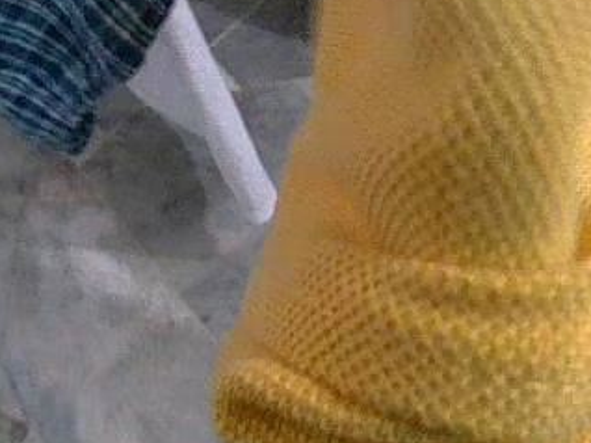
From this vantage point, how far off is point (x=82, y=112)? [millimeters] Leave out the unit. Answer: 607
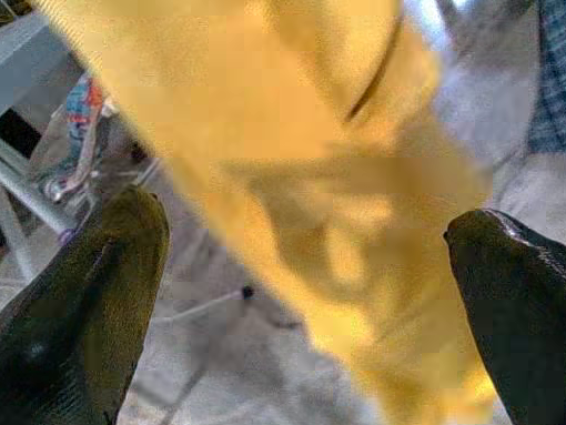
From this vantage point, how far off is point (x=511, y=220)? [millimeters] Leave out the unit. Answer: 92
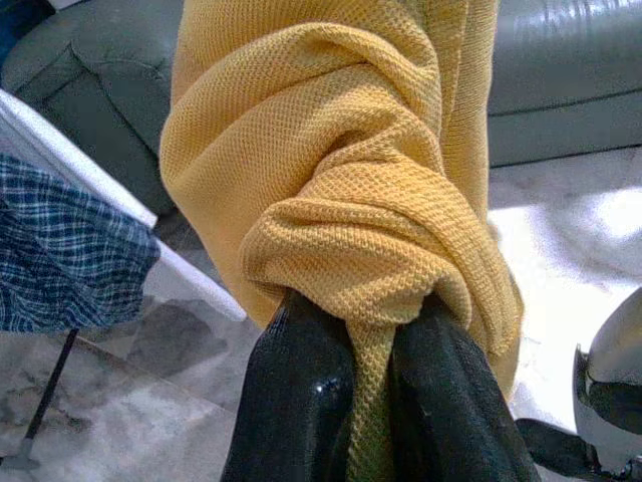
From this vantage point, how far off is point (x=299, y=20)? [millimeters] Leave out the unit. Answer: 82
